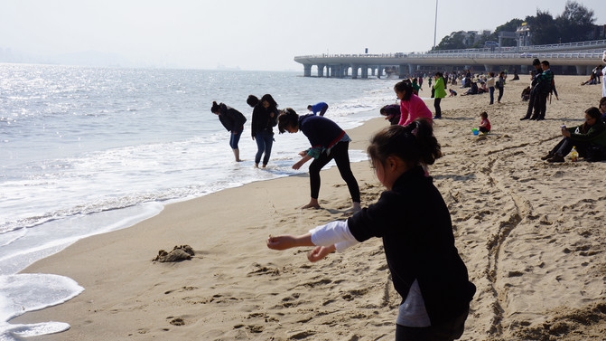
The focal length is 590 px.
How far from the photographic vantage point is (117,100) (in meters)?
44.0

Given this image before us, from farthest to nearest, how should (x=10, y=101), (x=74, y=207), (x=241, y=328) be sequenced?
(x=10, y=101)
(x=74, y=207)
(x=241, y=328)

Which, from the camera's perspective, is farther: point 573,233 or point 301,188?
point 301,188

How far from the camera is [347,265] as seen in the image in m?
5.22

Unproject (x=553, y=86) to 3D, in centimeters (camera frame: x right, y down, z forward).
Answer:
(803, -270, 1886)

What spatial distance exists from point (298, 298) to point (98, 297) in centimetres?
180

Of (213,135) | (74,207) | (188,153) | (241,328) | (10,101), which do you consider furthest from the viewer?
(10,101)

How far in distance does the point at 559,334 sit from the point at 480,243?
1.74 meters

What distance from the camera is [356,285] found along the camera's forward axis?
473 centimetres

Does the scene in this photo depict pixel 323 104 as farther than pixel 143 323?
Yes

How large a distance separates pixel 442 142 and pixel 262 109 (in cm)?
440

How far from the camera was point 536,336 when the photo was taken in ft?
11.7

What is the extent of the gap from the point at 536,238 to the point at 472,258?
28.0 inches

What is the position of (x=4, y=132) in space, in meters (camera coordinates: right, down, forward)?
(-11.02, -1.40, 21.73)

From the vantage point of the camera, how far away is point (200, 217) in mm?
7855

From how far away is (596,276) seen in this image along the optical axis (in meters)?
4.26

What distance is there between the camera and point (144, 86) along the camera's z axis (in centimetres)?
7762

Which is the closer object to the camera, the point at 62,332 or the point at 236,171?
the point at 62,332

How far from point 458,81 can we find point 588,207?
6547 cm

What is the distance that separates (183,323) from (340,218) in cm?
311

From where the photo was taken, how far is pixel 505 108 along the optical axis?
2161 centimetres

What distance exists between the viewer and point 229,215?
7879 millimetres

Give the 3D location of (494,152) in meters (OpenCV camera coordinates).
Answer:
(3.50, -0.33, 10.76)
